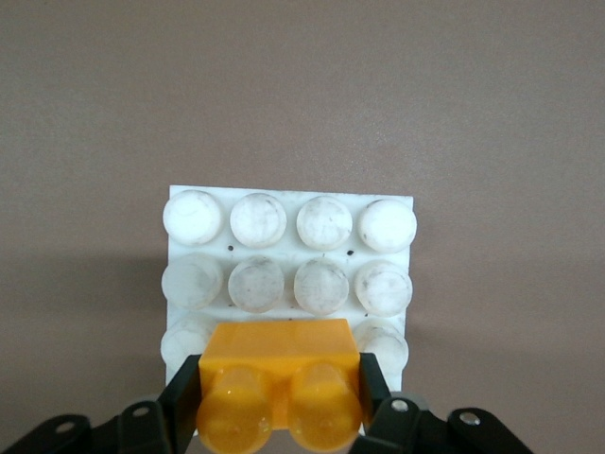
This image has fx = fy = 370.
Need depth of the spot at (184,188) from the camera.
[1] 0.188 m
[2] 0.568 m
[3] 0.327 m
1
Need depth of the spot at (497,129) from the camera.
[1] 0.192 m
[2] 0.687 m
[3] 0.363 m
1
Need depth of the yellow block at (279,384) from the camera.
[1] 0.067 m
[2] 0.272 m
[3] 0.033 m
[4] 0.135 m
4
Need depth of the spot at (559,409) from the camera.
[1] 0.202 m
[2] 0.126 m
1
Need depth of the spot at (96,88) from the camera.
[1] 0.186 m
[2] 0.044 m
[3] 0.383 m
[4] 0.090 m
1
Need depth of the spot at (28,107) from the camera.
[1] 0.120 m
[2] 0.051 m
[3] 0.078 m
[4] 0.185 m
4
